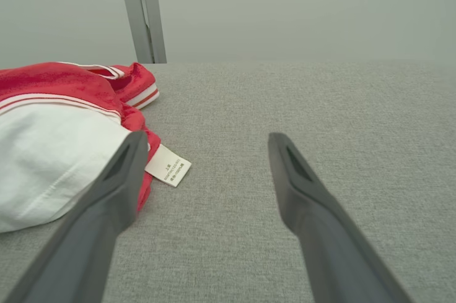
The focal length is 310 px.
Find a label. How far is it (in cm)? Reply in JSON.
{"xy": [167, 165], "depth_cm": 25.7}
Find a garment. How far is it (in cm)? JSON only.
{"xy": [17, 142], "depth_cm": 21.4}
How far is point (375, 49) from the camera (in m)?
0.72
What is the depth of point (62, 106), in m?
0.24
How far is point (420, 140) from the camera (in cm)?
27.4
